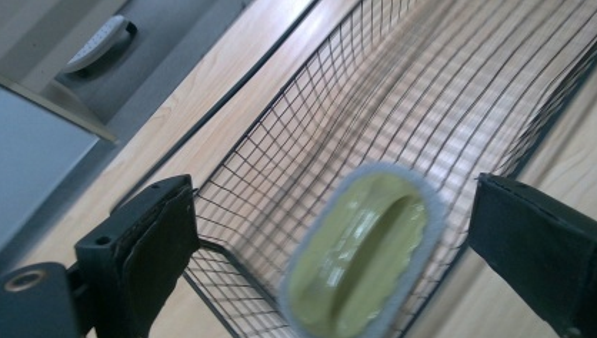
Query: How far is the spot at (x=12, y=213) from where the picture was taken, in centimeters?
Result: About 113.2 cm
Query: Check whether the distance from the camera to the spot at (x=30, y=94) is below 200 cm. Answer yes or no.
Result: Yes
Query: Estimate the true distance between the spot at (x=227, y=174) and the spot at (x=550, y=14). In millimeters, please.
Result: About 308 mm
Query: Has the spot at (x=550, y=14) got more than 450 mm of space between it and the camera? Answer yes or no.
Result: No
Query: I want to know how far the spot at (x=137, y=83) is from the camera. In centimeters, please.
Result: About 140.3 cm
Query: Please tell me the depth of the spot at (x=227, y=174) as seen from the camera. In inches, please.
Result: About 11.8 in
